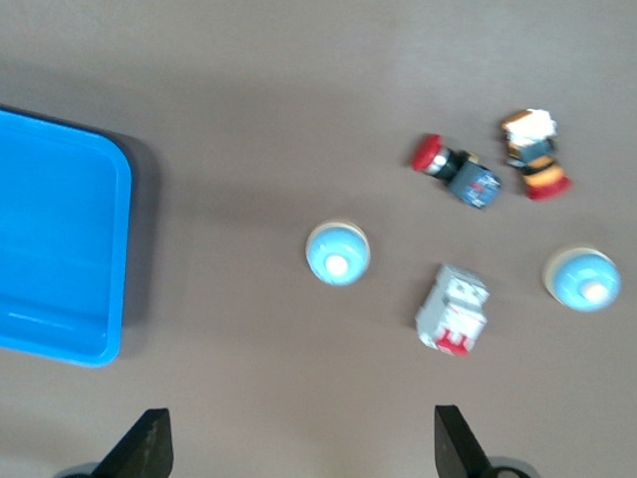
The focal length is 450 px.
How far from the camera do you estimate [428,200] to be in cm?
44.1

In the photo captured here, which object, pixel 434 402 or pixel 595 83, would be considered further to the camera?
pixel 434 402

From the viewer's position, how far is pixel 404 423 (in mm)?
536

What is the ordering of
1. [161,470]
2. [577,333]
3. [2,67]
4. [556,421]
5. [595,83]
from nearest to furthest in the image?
[161,470] < [595,83] < [2,67] < [577,333] < [556,421]

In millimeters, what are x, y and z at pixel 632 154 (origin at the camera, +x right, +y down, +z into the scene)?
(294, -79, 407)

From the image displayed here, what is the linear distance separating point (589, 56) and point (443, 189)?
167 millimetres

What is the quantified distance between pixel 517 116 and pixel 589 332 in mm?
252

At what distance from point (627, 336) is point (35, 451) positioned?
2.487ft

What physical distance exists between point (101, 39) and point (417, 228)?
1.138 ft

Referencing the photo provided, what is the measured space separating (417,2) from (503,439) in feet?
1.613

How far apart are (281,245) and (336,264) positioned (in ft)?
0.240

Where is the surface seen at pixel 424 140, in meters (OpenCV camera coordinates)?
(0.099, -0.091, 0.413)

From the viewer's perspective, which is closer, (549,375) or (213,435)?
(549,375)

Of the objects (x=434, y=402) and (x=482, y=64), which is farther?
(x=434, y=402)

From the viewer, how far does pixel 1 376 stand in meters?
0.566

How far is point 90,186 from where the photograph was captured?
463 mm

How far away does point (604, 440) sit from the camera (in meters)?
0.519

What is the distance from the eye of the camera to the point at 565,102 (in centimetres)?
39.8

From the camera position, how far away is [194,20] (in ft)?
1.328

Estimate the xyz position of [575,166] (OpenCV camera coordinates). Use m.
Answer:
(0.243, -0.069, 0.416)

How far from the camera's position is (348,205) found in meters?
0.449

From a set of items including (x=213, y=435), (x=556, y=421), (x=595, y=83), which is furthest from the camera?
(x=213, y=435)

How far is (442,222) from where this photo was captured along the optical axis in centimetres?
44.7
